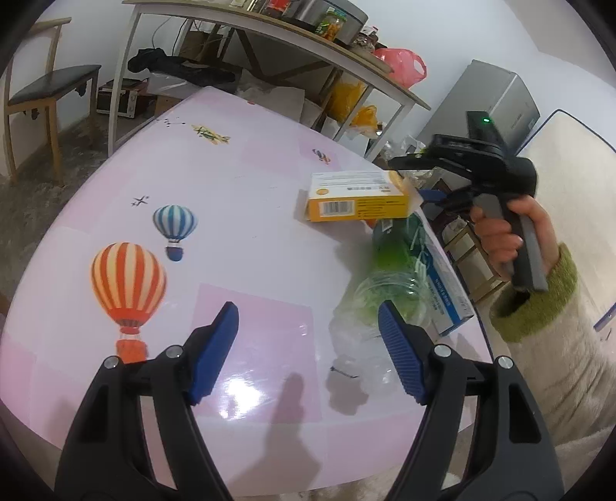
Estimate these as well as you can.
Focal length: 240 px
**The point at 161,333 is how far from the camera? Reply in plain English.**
The point at 161,333 sits 12.2 cm from the camera.

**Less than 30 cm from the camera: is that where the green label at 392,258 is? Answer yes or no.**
yes

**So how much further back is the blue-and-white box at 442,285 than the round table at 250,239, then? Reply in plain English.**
In this image, the blue-and-white box at 442,285 is behind the round table at 250,239 by roughly 4.6 cm.

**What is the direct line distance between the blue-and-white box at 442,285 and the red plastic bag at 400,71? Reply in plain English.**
Measured point to point, the blue-and-white box at 442,285 and the red plastic bag at 400,71 are 92.9 cm apart.

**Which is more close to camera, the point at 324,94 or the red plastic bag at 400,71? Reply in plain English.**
Measured from the camera, the closer of the point at 324,94 and the red plastic bag at 400,71 is the red plastic bag at 400,71.

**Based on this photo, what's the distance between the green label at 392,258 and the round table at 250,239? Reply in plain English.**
The 3D distance between the green label at 392,258 and the round table at 250,239 comes to 13.2 cm.

